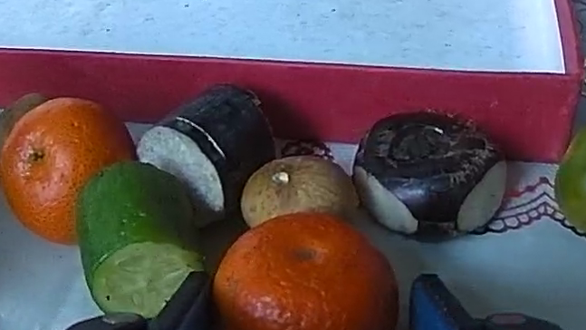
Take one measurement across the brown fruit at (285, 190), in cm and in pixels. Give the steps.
True size ≈ 2.9 cm
Endpoints: (242, 194), (352, 185)
Apparent size = sqrt((352 - 242)^2 + (194 - 185)^2) = 110 px
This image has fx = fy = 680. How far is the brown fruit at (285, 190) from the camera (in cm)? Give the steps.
Distance from the camera = focal length * true size / apparent size = 680 * 2.9 / 110 = 17.9 cm
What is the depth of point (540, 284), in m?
0.172
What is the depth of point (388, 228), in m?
0.187
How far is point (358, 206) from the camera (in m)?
0.182
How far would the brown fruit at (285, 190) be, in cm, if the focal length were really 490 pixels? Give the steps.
Distance from the camera = focal length * true size / apparent size = 490 * 2.9 / 110 = 12.9 cm
